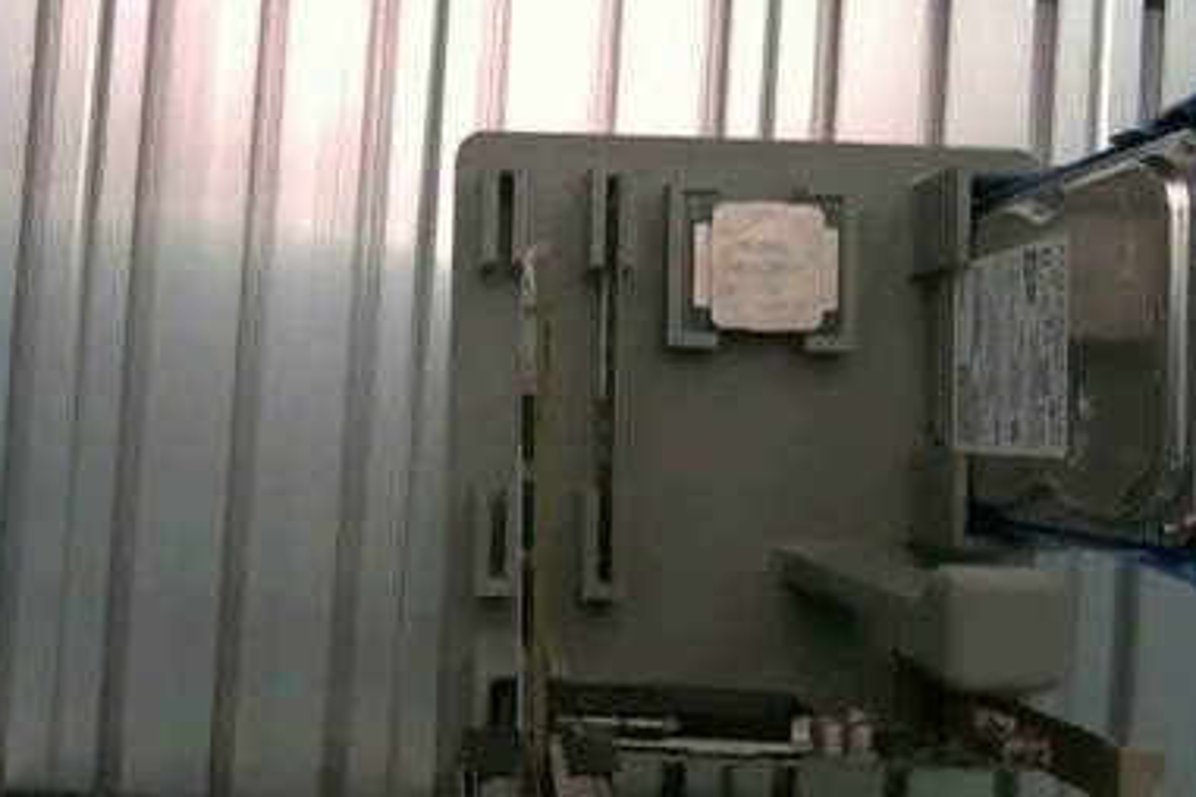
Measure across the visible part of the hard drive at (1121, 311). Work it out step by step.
Real size ~ 10.6 cm
Edges: (1105, 541), (1135, 134)
Size in pixels = sqrt((1135 - 1105)**2 + (541 - 134)**2) = 408 px
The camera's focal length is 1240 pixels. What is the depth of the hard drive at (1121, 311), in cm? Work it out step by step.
Distance from the camera = focal length * real size / size in pixels = 1240 * 10.6 / 408 = 32.2 cm
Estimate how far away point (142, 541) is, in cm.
43.5
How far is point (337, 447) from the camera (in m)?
0.437
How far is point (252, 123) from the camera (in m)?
0.442
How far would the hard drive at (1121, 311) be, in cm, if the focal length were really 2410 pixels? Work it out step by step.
Distance from the camera = focal length * real size / size in pixels = 2410 * 10.6 / 408 = 62.6 cm
